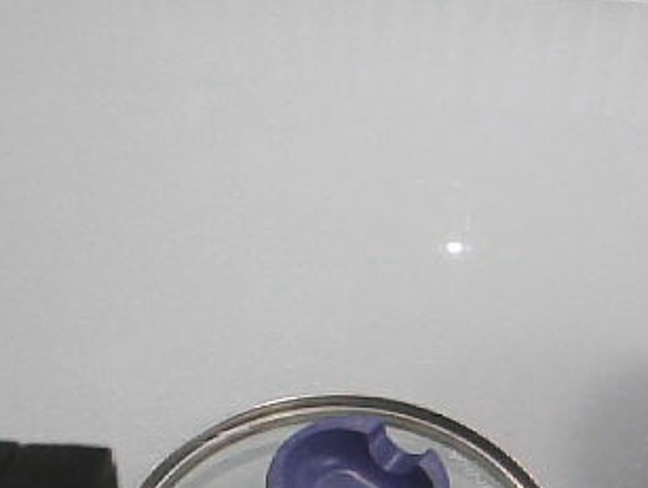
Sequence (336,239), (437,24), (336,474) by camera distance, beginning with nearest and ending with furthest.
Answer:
(336,474), (336,239), (437,24)

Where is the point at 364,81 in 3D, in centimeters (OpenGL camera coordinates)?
(2.7, 10.8, -69.4)

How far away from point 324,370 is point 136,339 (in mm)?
87

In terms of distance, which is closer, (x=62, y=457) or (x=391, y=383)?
(x=62, y=457)

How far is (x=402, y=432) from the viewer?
43.8 centimetres

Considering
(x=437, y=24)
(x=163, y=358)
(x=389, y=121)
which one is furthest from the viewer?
(x=437, y=24)

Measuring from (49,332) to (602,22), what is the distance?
51.0 centimetres

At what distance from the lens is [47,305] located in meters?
0.50

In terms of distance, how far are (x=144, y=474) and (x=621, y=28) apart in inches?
21.36

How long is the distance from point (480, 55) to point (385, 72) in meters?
0.08

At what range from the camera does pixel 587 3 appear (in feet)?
2.71

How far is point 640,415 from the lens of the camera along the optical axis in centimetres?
45.5

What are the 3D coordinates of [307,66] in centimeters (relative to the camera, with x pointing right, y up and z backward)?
(-1.1, 11.9, -70.5)

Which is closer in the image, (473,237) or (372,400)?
(372,400)

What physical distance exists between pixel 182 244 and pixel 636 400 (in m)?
0.24

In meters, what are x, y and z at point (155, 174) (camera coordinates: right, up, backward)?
(-0.093, 0.038, -0.591)

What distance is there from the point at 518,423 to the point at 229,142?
264 millimetres

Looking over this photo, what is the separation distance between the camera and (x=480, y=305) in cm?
51.5

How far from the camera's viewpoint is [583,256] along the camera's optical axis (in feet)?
1.81

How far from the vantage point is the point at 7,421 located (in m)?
0.44

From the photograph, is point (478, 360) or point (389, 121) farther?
point (389, 121)

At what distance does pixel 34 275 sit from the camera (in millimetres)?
516

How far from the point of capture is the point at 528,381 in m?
0.47
